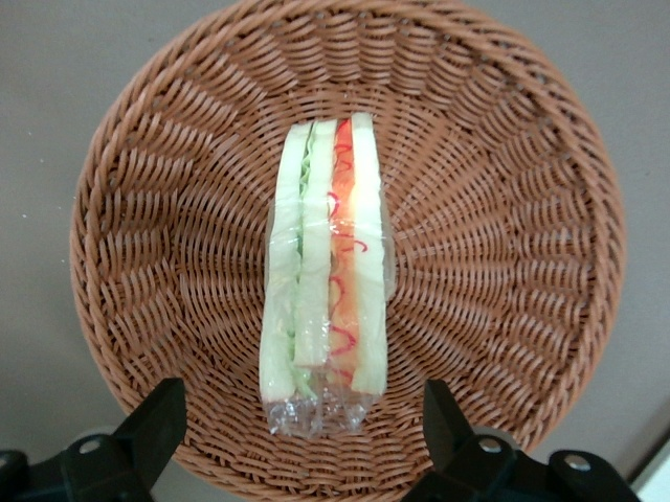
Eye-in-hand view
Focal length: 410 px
### How far from the tips of my gripper is the rough woven wicker basket at (503, 263), in inches? Digits only.
6.1

### Need to align with the sandwich at (327, 278): what's my horizontal and vertical correction, in inches? Digits only. Count left and down as positive.
[-0.3, -1.7]

### Give me the range from the camera to the sandwich at (327, 278). I need it in inches. Digits only.
6.4

